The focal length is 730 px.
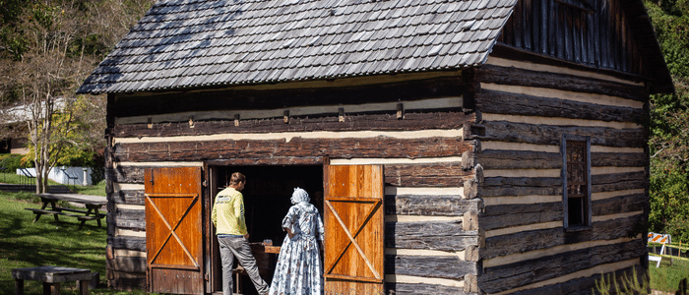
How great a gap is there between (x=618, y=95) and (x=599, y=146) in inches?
42.0

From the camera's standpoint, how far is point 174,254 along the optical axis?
33.7 ft

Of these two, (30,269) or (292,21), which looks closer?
(30,269)

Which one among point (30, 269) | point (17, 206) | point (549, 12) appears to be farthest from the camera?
point (17, 206)

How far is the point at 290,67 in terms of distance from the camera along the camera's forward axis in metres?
9.45

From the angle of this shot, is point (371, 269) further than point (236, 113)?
No

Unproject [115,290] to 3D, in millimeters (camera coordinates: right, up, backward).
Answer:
(-3455, -2162, -10961)

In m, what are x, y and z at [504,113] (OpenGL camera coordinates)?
(1.96, 0.42, -8.90)

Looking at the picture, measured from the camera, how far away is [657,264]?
15.5m

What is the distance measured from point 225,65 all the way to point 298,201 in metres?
2.36

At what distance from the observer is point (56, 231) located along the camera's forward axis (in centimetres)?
1592

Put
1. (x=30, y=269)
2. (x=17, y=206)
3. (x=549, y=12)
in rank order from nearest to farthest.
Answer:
(x=30, y=269) < (x=549, y=12) < (x=17, y=206)

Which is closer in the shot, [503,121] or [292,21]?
[503,121]

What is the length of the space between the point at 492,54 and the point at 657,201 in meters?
11.6

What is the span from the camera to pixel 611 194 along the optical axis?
11125 mm

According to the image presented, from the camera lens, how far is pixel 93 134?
88.1ft

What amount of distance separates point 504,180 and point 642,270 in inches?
178

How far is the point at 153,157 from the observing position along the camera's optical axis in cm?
1084

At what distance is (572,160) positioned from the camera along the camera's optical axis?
34.0 feet

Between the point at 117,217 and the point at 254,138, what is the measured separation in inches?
117

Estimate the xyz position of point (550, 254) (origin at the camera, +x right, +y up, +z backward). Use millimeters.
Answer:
(2749, -1424, -9680)

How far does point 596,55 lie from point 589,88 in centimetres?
59

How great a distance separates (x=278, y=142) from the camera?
9.73m
